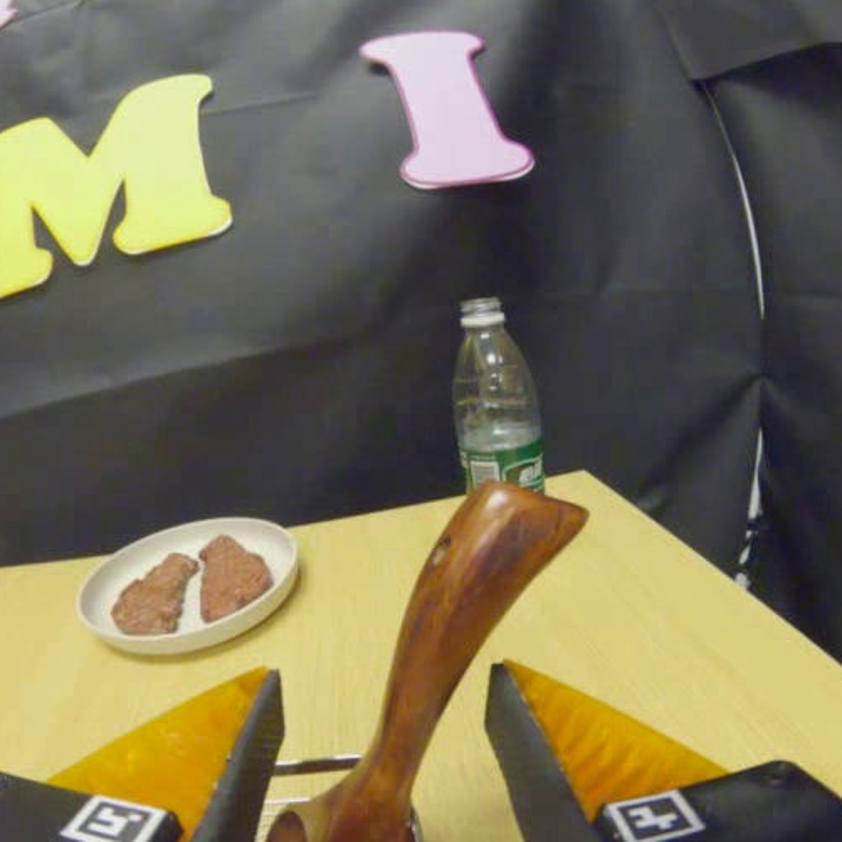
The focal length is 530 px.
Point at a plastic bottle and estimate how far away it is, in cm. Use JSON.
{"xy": [496, 402], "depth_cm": 34.7}
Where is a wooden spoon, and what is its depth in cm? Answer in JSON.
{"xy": [454, 639], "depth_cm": 10.1}
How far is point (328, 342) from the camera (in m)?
0.603
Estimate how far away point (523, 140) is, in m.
0.534
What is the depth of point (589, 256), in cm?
60.1
